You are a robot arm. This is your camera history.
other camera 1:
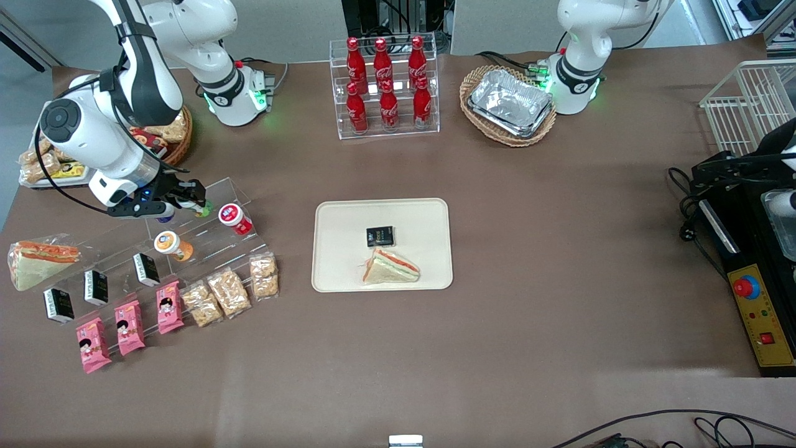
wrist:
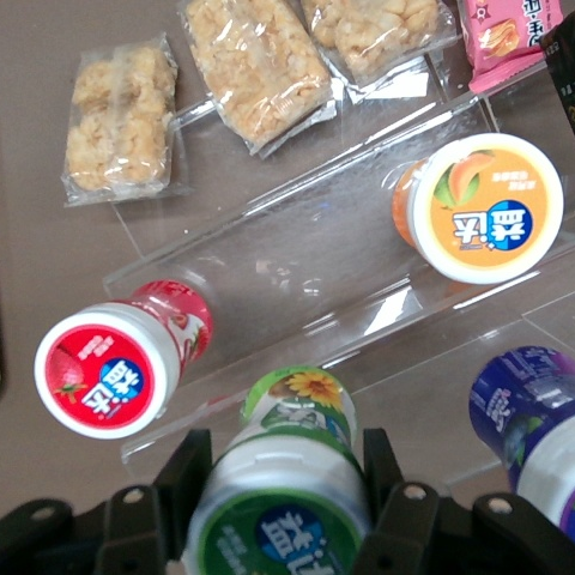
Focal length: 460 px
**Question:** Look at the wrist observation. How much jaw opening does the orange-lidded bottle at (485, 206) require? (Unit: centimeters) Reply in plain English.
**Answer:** I'd estimate 5.5 cm.

